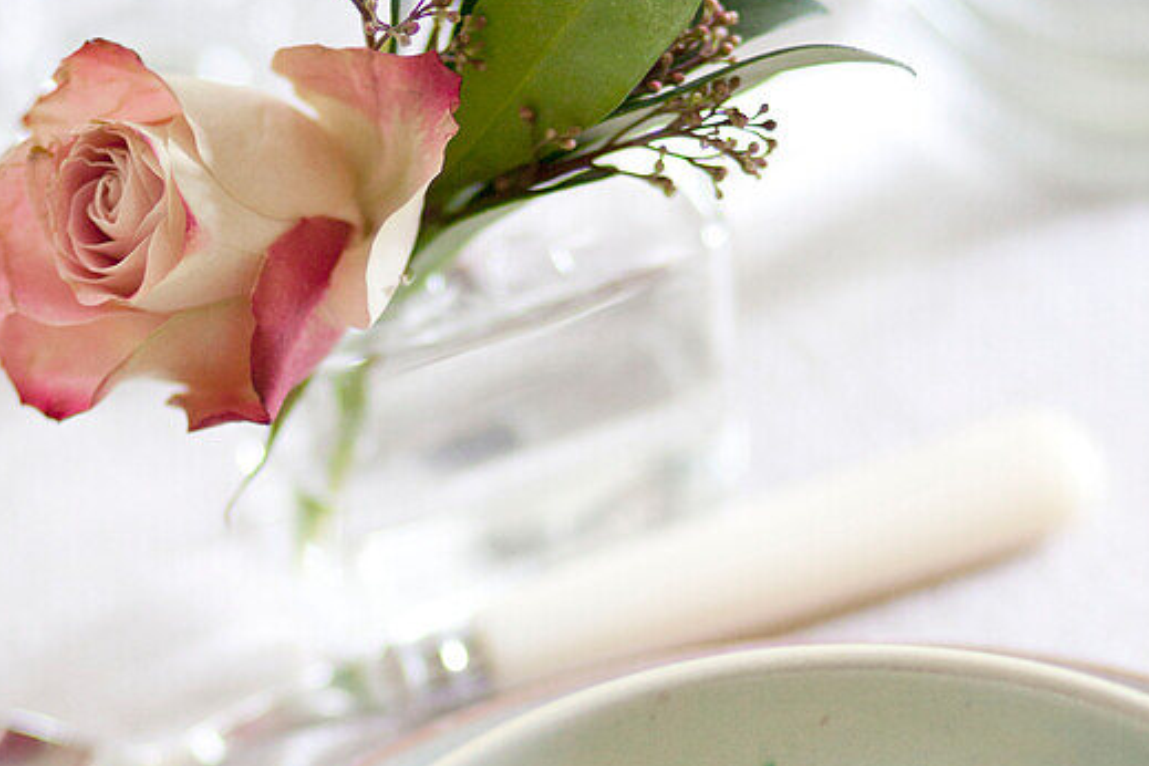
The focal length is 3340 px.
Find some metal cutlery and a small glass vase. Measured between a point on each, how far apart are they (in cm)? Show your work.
Metal cutlery: pixel (525, 636), depth ≈ 49.9 cm
Small glass vase: pixel (510, 412), depth ≈ 51.3 cm
Gap across the image ≈ 3.5 cm
Depth gap = 51.3 − 49.9 = 1.4 cm
Distance = √(gap across the image² + depth gap²) = √(3.5² + 1.4²) = 3.8 cm
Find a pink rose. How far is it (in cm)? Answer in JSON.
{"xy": [200, 226], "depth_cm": 43.0}
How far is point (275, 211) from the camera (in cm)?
43.5
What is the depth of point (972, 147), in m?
0.600
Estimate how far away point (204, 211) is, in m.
0.430
